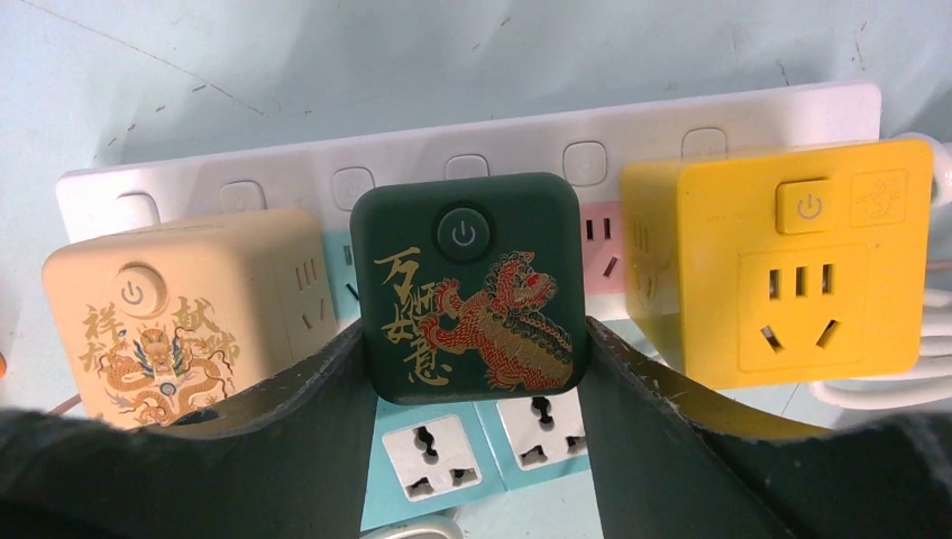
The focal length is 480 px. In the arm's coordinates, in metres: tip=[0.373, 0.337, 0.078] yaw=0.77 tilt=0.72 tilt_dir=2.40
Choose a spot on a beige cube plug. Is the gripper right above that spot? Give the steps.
Beige cube plug: at (190, 298)
Going straight down, the gripper lands at: (478, 326)
Offset right in the picture ≈ -0.072 m
Offset up in the picture ≈ 0.015 m
Picture right, in the arm's axes = (cos(yaw), sin(yaw)) = (cos(0.77), sin(0.77)) = (0.718, 0.696)
Picture up, in the arm's axes = (-sin(yaw), cos(yaw)) = (-0.696, 0.718)
Move = offset right · picture right + offset up · picture up = -0.072 · (0.718, 0.696) + 0.015 · (-0.696, 0.718) = (-0.062, -0.039) m
New position = tip + move = (0.373, 0.337) + (-0.062, -0.039) = (0.311, 0.298) m
Distance to move = √((-0.062)² + (-0.039)²) = 0.073 m
Lined up (within 0.02 m)? 0.073 ≥ 0.02, so no
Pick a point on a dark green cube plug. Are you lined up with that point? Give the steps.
Dark green cube plug: at (467, 244)
Going straight down, the gripper lands at: (478, 326)
Offset right in the picture ≈ -0.001 m
Offset up in the picture ≈ 0.029 m
Picture right, in the arm's axes = (cos(yaw), sin(yaw)) = (cos(0.77), sin(0.77)) = (0.718, 0.696)
Picture up, in the arm's axes = (-sin(yaw), cos(yaw)) = (-0.696, 0.718)
Move = offset right · picture right + offset up · picture up = -0.001 · (0.718, 0.696) + 0.029 · (-0.696, 0.718) = (-0.021, 0.020) m
New position = tip + move = (0.373, 0.337) + (-0.021, 0.020) = (0.352, 0.357) m
Distance to move = √((-0.021)² + 0.020²) = 0.029 m
Lined up (within 0.02 m)? 0.029 ≥ 0.02, so no
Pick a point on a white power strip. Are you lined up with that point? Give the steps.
White power strip: at (579, 145)
Going straight down, the gripper lands at: (478, 326)
Offset right in the picture ≈ 0.034 m
Offset up in the picture ≈ 0.058 m
Picture right, in the arm's axes = (cos(yaw), sin(yaw)) = (cos(0.77), sin(0.77)) = (0.718, 0.696)
Picture up, in the arm's axes = (-sin(yaw), cos(yaw)) = (-0.696, 0.718)
Move = offset right · picture right + offset up · picture up = 0.034 · (0.718, 0.696) + 0.058 · (-0.696, 0.718) = (-0.016, 0.065) m
New position = tip + move = (0.373, 0.337) + (-0.016, 0.065) = (0.357, 0.402) m
Distance to move = √((-0.016)² + 0.065²) = 0.067 m
Lined up (within 0.02 m)? 0.067 ≥ 0.02, so no
